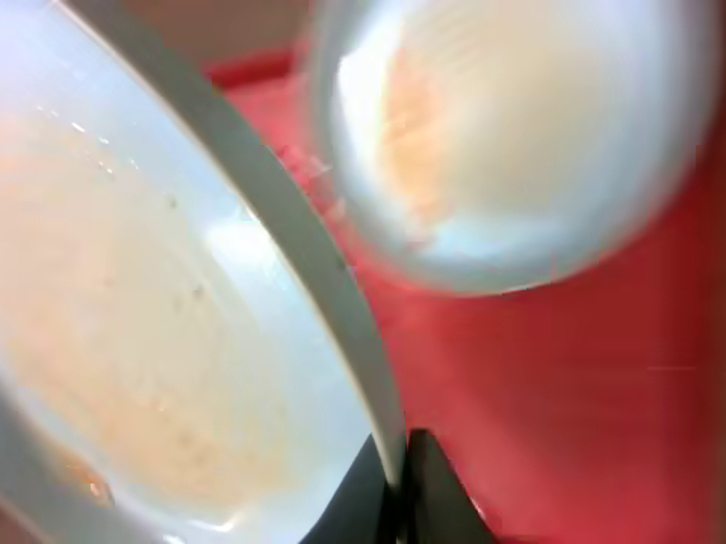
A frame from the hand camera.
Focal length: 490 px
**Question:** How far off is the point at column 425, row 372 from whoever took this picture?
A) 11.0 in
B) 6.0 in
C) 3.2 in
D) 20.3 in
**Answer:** A) 11.0 in

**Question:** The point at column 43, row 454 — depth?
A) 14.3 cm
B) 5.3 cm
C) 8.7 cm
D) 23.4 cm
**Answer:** A) 14.3 cm

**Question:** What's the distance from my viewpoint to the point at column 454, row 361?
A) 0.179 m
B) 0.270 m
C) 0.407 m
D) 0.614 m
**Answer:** B) 0.270 m

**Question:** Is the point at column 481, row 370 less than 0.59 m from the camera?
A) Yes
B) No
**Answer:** A) Yes

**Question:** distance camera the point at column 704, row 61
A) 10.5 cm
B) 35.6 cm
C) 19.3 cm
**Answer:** C) 19.3 cm

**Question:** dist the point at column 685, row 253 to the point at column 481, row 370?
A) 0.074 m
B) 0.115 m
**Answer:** B) 0.115 m

